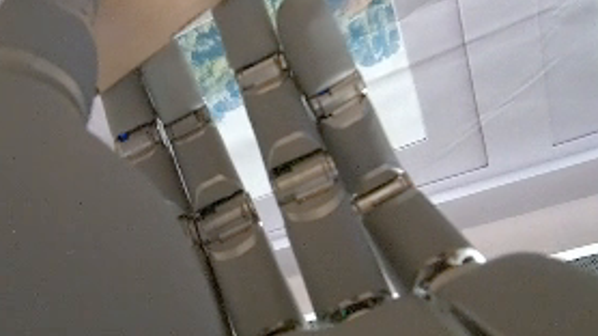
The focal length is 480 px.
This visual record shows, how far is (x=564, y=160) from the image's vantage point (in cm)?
56.5

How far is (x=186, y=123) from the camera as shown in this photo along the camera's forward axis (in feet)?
0.431

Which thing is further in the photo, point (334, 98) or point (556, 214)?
point (556, 214)

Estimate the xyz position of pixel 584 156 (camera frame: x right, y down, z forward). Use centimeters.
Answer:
(27.8, -0.7, 56.4)

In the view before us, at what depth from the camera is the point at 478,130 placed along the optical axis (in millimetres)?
535

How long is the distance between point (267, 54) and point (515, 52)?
16.47 inches

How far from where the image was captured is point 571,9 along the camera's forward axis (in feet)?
1.554

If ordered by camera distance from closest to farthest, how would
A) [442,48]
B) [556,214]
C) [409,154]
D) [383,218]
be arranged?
[383,218], [442,48], [409,154], [556,214]

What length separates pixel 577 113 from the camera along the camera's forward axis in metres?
0.533

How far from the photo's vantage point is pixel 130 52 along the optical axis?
0.426 ft

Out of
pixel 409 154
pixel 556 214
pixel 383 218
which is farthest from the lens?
pixel 556 214

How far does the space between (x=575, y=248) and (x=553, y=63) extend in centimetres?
23.9

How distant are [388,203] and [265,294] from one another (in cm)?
3.4

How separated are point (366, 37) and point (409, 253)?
385mm

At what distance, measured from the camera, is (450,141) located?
0.538 m

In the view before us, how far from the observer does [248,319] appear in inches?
4.34

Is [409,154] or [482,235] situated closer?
[409,154]

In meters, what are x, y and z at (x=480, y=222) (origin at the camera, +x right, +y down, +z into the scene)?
(0.201, 0.061, 0.610)

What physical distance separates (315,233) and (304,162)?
0.016 m

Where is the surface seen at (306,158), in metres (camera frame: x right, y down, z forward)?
(0.001, -0.002, 0.118)

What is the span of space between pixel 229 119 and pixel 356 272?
411mm

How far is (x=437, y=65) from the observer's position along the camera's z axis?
492 millimetres

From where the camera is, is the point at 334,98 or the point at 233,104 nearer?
the point at 334,98
